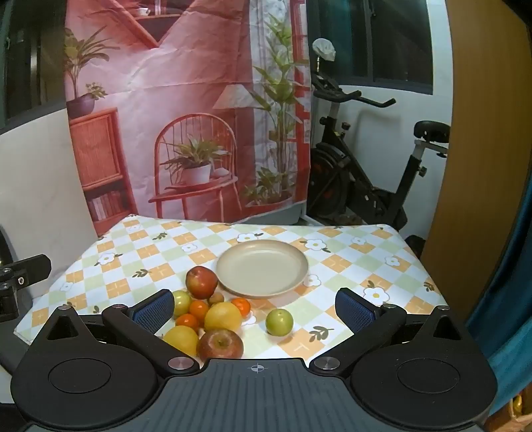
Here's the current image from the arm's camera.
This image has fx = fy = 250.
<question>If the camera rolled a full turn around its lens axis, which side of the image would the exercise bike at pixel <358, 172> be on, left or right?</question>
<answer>right</answer>
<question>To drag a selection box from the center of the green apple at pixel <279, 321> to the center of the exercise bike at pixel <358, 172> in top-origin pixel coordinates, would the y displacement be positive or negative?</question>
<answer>negative</answer>
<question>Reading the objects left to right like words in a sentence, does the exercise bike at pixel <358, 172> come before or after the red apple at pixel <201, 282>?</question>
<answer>after</answer>
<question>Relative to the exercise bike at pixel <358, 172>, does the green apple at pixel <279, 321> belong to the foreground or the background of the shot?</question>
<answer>the foreground</answer>
